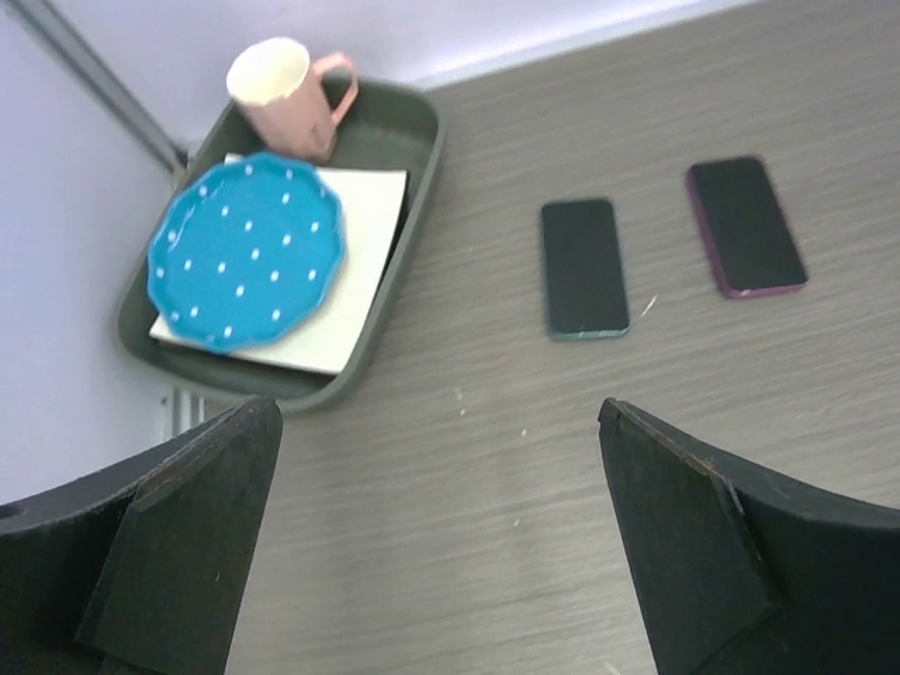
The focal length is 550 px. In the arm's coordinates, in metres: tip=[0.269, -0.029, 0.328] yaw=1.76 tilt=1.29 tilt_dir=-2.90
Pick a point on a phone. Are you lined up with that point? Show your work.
Phone: pixel (751, 249)
Going straight down, the gripper lands at: (516, 520)
Offset right in the picture ≈ 0.220 m
Offset up in the picture ≈ 0.223 m
Picture right, in the arm's axes = (cos(yaw), sin(yaw)) = (cos(1.76), sin(1.76)) = (-0.188, 0.982)
Picture up, in the arm's axes = (-sin(yaw), cos(yaw)) = (-0.982, -0.188)
Move = offset right × picture right + offset up × picture up = 0.220 × (-0.188, 0.982) + 0.223 × (-0.982, -0.188) = (-0.260, 0.174) m
Target = tip + move = (0.269, -0.029) + (-0.260, 0.174) = (0.009, 0.145) m
Length of the move = √((-0.260)² + 0.174²) = 0.313 m
Lined up (within 0.02 m)? 0.313 ≥ 0.02, so no
